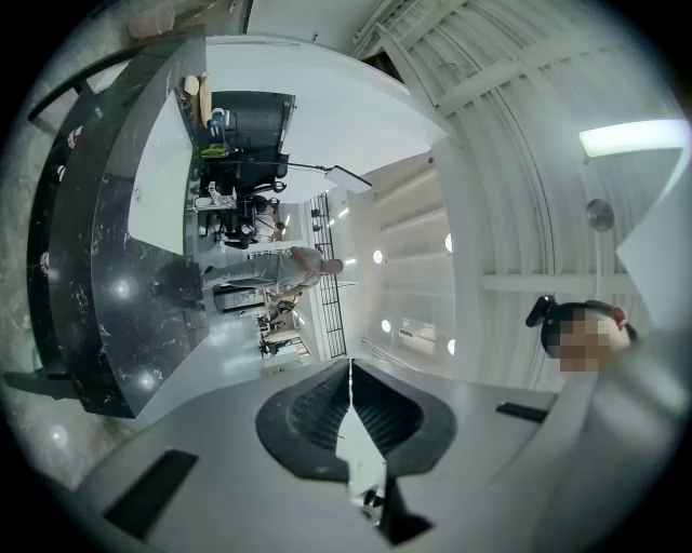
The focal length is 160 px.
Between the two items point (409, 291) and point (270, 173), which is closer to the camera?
point (270, 173)

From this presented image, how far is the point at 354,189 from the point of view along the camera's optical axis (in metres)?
1.559

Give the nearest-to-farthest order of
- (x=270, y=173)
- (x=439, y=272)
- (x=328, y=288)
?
(x=270, y=173)
(x=439, y=272)
(x=328, y=288)

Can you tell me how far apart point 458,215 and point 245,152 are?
2.182 metres

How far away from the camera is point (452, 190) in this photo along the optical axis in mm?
1311

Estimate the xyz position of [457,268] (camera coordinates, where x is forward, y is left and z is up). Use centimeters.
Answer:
(138.3, -103.3, 7.7)

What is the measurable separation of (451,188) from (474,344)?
1.566 m

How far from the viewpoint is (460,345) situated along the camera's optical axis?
143.8cm

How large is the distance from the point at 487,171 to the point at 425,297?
4.676 meters

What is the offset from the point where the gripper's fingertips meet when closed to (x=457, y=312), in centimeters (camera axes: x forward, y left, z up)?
(130.3, -106.1, -30.2)

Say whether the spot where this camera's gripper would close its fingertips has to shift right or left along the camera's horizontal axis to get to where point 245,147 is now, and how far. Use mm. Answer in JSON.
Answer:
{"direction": "left", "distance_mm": 1008}

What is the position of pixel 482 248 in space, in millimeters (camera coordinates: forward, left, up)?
(1278, -1260, 261)

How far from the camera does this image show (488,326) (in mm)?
1314

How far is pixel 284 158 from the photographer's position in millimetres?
1589

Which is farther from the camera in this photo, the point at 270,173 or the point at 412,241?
the point at 412,241

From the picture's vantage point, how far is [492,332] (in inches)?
50.56

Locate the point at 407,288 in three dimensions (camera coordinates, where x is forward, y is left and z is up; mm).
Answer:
(5981, -2204, -471)

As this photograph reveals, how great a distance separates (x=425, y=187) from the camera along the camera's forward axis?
16.123ft

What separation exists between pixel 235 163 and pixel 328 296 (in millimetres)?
5985

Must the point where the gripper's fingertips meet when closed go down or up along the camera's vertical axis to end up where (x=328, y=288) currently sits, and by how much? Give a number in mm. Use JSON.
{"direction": "down", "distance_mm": 469}

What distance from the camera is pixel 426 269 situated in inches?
204.45

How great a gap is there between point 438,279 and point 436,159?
418.1 centimetres

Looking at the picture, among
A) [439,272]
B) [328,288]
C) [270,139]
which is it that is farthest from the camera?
[328,288]

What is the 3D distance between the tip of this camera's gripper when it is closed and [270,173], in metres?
2.253

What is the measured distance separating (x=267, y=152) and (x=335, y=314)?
6220 millimetres

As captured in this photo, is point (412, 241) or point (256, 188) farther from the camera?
point (412, 241)

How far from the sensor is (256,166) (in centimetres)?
145.3
